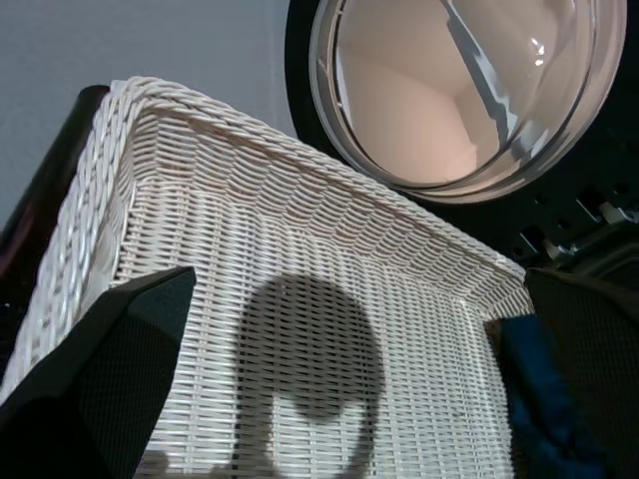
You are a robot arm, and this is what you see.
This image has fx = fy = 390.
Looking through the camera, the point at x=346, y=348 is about 30.0 centimeters away.
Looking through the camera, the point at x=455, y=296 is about 42.6 centimeters away.
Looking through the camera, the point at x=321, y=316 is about 30.0 centimeters away.
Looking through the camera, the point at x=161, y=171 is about 26.6 centimeters away.
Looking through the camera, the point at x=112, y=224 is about 22.0 centimeters away.
